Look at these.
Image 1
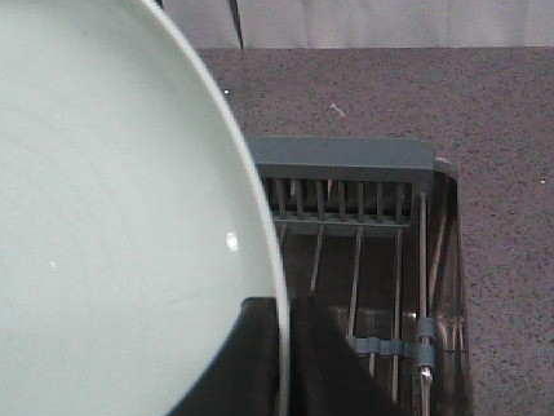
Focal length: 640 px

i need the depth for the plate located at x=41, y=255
15.6 cm
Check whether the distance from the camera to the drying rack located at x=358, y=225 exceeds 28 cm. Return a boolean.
true
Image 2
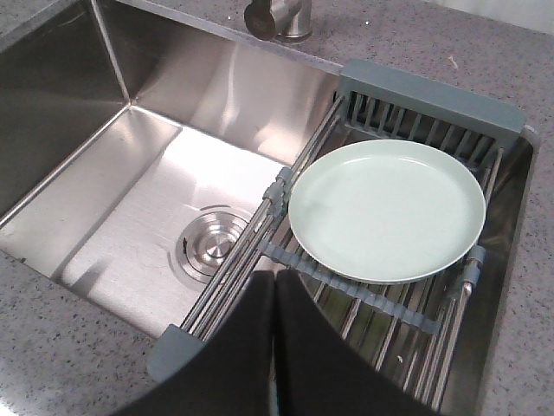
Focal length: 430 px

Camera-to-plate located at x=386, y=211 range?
43.4 cm
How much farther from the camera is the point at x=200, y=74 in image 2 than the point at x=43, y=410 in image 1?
44.4 cm
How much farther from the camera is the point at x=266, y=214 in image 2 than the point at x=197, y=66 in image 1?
27.3 cm
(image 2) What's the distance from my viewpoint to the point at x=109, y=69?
66.9 cm
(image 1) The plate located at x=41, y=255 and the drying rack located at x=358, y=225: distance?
44.0 cm
